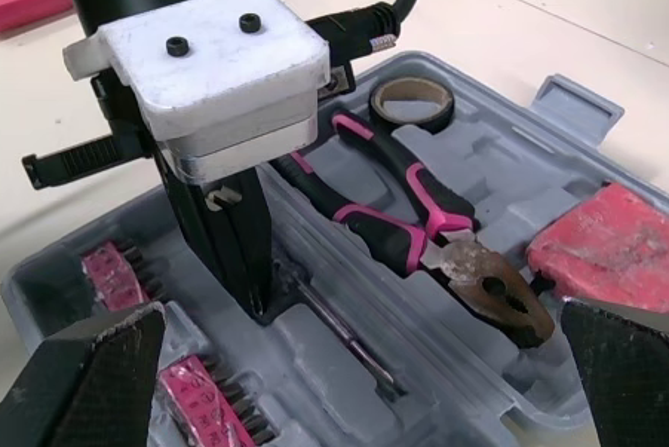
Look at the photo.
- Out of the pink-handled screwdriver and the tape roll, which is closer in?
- the tape roll
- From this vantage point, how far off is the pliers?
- approx. 23.1 centimetres
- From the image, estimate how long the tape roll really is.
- approx. 4.2 centimetres
